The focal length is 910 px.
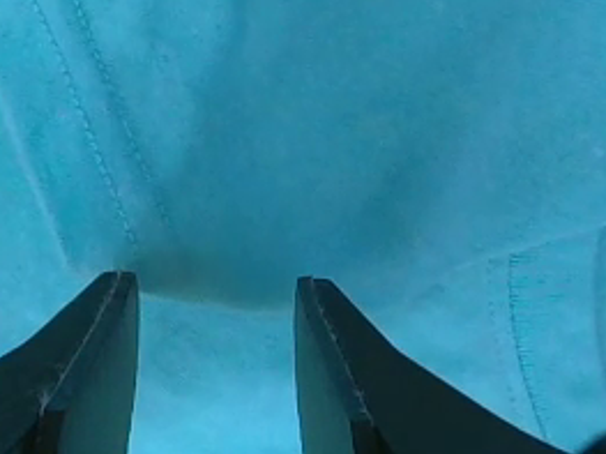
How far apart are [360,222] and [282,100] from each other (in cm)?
2.8

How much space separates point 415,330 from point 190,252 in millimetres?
47

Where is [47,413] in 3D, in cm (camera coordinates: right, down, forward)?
(-2.5, 1.8, 8.6)

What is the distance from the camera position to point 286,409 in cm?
18.9

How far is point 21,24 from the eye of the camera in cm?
15.5

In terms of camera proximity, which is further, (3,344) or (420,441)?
(3,344)

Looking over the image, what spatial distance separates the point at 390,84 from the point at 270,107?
2.2 cm

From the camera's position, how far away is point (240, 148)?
0.165m

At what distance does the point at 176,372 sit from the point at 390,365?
0.089 m

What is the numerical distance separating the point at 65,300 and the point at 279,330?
4.3 centimetres

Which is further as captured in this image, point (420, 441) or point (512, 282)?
point (512, 282)

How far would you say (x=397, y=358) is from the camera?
0.353 ft

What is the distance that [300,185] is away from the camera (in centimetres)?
16.9

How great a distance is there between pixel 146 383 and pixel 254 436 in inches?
1.01

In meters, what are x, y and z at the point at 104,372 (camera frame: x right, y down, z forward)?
(-0.025, 0.018, 0.111)

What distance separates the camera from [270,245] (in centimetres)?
17.3

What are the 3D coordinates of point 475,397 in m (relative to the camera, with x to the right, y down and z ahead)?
(0.035, 0.034, 0.188)

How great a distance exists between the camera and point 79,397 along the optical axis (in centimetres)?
9.3

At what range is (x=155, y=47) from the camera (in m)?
0.158

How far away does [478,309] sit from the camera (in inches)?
7.12
